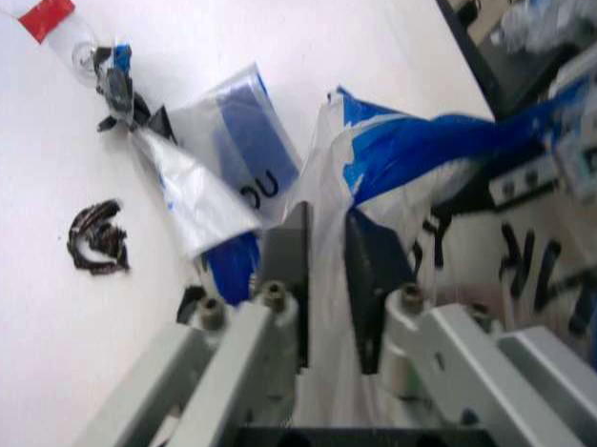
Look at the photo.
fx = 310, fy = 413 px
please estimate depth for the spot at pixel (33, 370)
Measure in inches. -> approximately 12.7 in
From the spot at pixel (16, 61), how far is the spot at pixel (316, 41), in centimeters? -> approximately 36.6 cm
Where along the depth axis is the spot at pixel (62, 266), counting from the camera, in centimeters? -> approximately 33.6 cm
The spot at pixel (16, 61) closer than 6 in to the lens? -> no
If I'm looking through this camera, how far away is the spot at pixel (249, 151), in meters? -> approximately 0.385 m
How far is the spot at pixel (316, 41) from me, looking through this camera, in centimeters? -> approximately 47.2 cm
